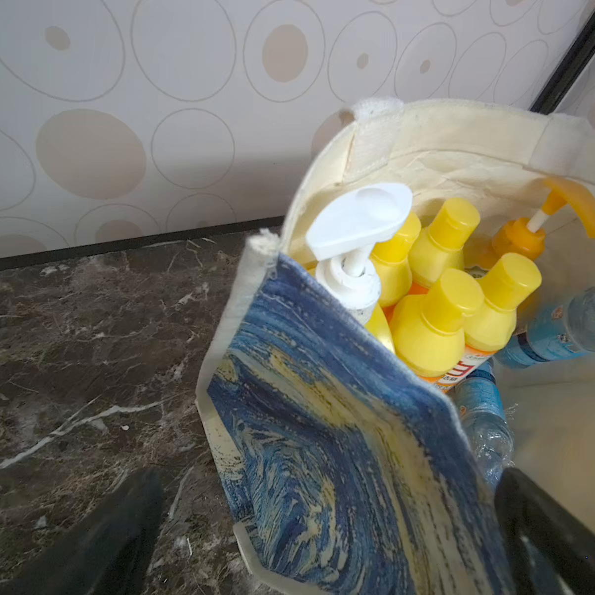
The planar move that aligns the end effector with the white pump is 1.4 centimetres to the right and 5.6 centimetres up.
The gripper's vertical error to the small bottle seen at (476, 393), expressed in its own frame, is 16.4 centimetres down.
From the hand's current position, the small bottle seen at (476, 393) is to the right.
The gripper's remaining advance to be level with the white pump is 6.6 centimetres.
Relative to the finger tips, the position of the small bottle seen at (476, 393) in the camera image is higher.
